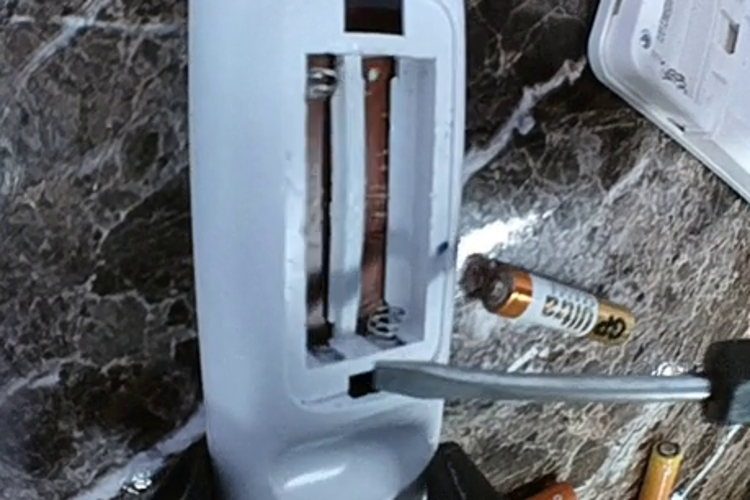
From the camera's view, is my hand to the left of the battery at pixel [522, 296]? (yes/no)
Answer:
yes
Which vertical image direction should the gripper follow to keep its distance from the battery?
Answer:
down
